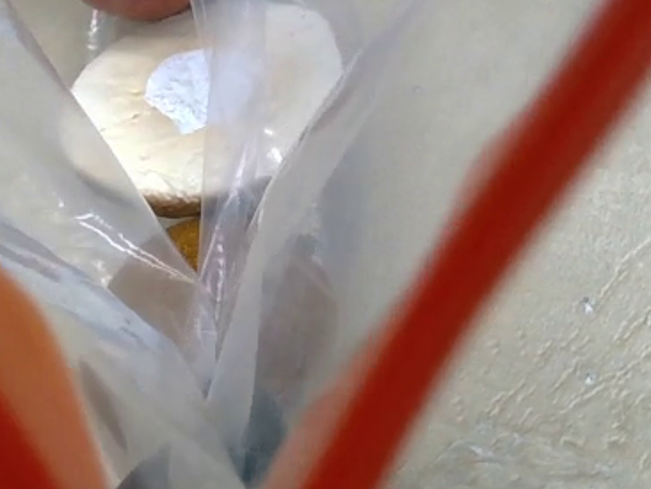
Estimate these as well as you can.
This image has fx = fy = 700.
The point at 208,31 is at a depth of 20.4 centimeters.
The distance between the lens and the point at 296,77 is 21.3 centimeters.
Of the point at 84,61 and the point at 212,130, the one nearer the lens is the point at 212,130.
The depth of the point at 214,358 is 19.3 centimeters.
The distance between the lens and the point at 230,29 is 20.8 centimeters.
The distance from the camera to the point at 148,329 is 19.1 centimeters.
